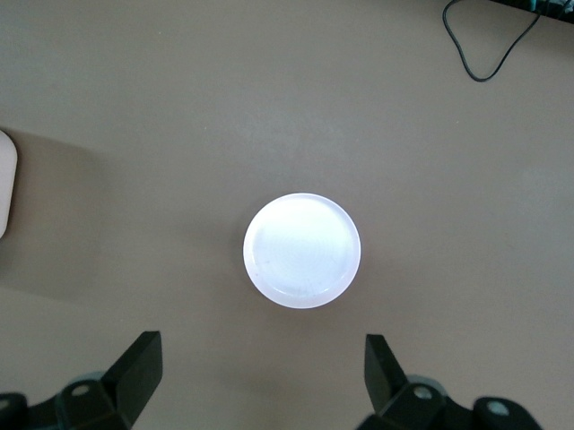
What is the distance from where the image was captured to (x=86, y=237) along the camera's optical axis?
56.7 centimetres

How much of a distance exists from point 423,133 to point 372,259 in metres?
0.216

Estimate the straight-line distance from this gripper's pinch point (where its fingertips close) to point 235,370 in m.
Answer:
0.474

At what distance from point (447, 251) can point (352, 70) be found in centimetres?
32.6

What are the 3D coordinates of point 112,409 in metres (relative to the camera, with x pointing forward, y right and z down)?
(0.103, -0.053, 0.058)

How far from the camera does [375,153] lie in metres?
0.549

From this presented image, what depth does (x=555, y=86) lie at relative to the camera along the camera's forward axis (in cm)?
53.5

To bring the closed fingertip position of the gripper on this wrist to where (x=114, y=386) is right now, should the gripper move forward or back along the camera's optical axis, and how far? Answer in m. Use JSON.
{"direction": "back", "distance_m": 0.051}

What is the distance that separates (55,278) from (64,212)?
11.2 centimetres

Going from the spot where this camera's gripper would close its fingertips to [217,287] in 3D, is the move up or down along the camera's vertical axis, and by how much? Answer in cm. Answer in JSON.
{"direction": "down", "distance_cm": 5.7}

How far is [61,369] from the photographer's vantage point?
1.930ft

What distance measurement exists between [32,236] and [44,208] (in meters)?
0.053

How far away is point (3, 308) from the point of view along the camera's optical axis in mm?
579

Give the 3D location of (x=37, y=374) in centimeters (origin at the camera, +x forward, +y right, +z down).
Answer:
(58.9, -43.2, 27.0)

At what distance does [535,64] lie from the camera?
1.745 feet

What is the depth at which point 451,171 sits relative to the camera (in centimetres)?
55.0

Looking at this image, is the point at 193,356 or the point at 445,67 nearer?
the point at 445,67

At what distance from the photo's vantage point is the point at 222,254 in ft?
1.863

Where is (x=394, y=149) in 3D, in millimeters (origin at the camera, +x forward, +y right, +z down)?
(548, 166, -107)

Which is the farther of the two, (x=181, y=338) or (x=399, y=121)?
(x=181, y=338)

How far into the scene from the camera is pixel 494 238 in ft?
1.832

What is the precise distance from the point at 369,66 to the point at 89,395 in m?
0.551

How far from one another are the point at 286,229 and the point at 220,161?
0.152 meters

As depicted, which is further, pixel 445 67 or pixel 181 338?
pixel 181 338

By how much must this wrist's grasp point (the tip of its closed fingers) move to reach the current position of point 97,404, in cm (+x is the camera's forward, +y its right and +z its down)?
(-6.3, -4.5, -0.4)
